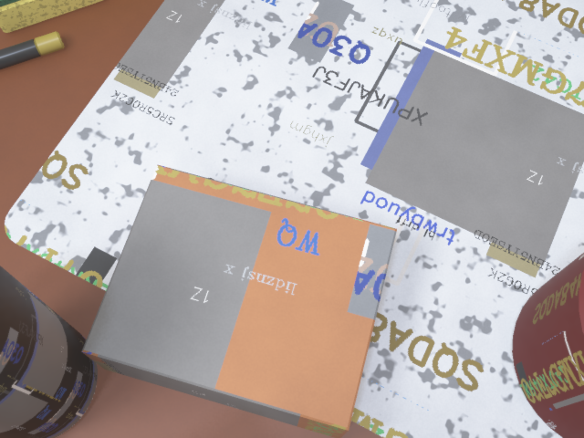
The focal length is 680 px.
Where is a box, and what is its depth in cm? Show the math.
Pixel: (245, 300)
Edge pixels: (118, 260), (371, 334)
Size in pixels = sqrt((371 - 118)**2 + (334 - 260)**2) = 264 px
Real size ~ 10.6 cm
Depth = focal length * real size / size in pixels = 680 * 10.6 / 264 = 27.3 cm
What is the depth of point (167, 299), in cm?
27.2
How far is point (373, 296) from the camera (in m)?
0.28
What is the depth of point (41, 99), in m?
0.35
